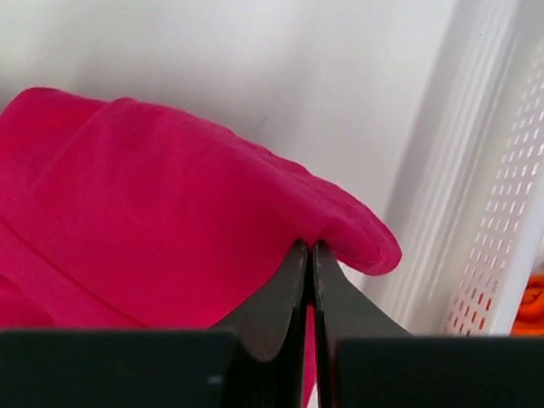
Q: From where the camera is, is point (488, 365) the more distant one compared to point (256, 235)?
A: No.
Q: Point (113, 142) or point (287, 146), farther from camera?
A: Point (287, 146).
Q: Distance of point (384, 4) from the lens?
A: 0.290 metres.
